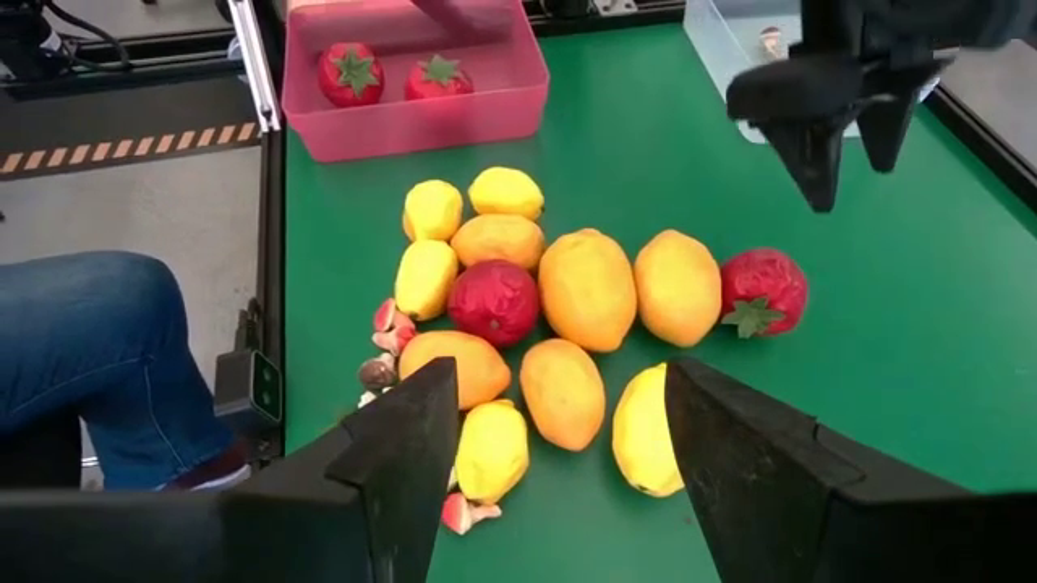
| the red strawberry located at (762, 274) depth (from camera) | 0.412 meters |
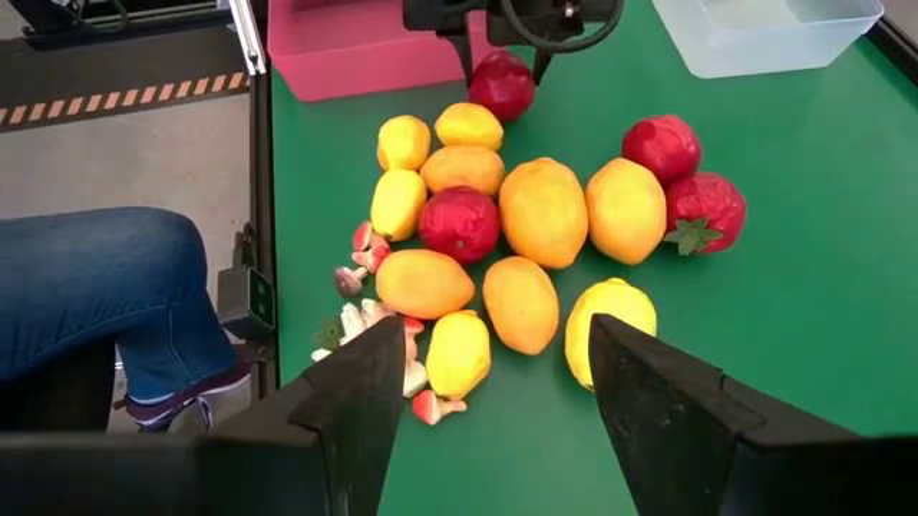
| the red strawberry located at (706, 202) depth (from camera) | 0.396 meters |
